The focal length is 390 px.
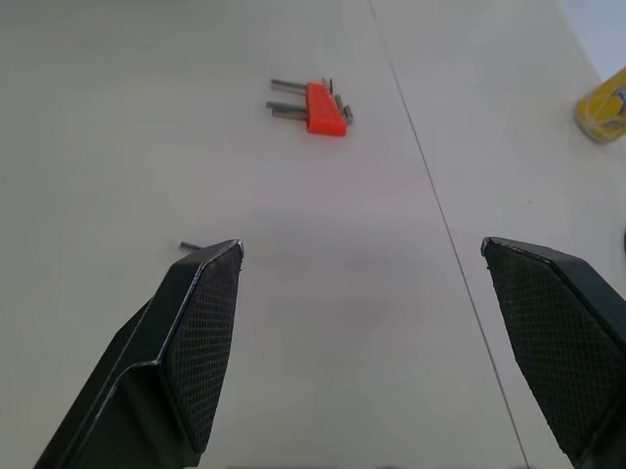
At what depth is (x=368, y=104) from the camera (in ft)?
1.098

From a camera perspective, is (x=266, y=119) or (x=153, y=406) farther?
(x=266, y=119)

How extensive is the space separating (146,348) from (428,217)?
26.8 centimetres

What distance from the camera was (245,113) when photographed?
0.894ft

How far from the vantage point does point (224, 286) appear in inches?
3.39

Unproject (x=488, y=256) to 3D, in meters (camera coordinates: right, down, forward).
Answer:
(0.046, 0.006, 0.098)

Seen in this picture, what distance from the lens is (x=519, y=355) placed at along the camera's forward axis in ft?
0.278

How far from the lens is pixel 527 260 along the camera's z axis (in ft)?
0.265

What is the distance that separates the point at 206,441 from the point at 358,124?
0.926 ft

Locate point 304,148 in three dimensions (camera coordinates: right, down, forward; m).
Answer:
(-0.002, -0.062, 0.281)

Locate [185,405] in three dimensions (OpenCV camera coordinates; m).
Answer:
(-0.020, 0.029, 0.064)

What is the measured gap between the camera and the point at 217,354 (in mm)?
79

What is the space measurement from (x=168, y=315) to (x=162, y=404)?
14mm

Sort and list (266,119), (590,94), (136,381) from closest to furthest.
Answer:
(136,381) → (266,119) → (590,94)

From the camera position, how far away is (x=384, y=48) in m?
0.387

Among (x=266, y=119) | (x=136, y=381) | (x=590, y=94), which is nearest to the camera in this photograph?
(x=136, y=381)

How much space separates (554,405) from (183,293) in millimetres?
72

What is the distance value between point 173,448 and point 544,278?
7.5cm

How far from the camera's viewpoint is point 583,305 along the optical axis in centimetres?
6.4

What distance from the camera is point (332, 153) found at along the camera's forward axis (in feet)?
0.949

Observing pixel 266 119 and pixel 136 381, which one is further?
pixel 266 119

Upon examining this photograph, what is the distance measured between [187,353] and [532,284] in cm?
6.8

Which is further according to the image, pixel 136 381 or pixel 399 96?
pixel 399 96
